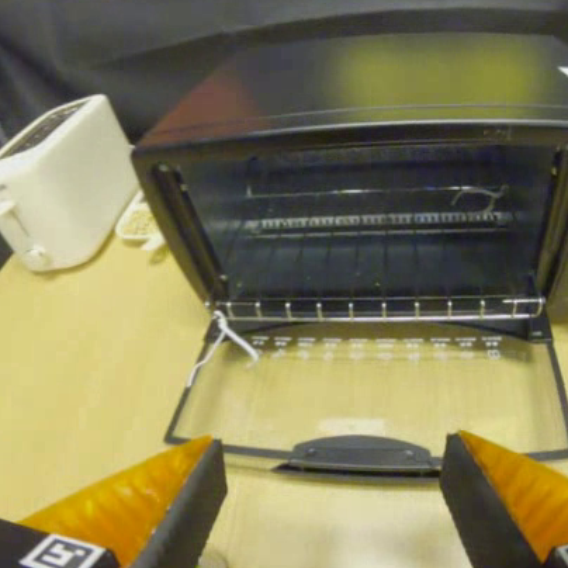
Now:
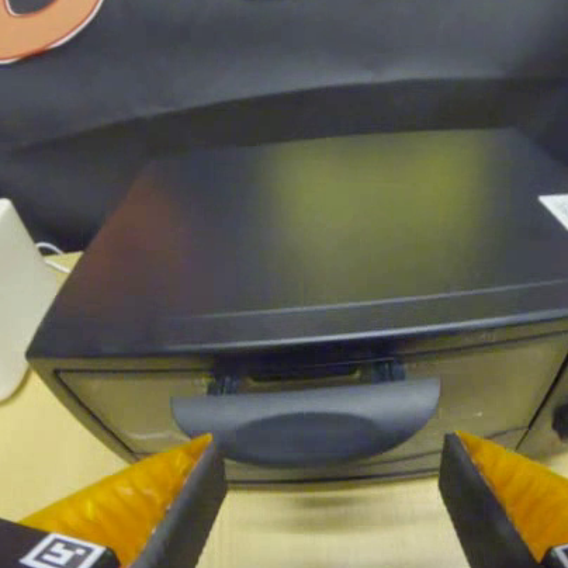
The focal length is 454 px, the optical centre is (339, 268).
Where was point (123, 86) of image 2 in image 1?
[204, 11]
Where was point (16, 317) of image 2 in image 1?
[101, 204]
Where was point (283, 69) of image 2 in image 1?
out of view
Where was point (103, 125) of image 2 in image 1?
[185, 45]
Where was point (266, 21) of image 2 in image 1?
out of view
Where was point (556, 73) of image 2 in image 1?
out of view
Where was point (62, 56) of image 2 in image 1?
out of view
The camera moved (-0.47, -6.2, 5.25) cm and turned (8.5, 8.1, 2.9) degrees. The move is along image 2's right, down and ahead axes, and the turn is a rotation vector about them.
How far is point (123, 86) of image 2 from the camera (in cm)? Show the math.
Same point in image 1: (204, 11)
Lens distortion: too large to triangulate
Depth by eye ≈ 55.1 cm
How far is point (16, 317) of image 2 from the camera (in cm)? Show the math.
Same point in image 1: (101, 204)
Lens distortion: too large to triangulate
Depth by eye ≈ 39.0 cm
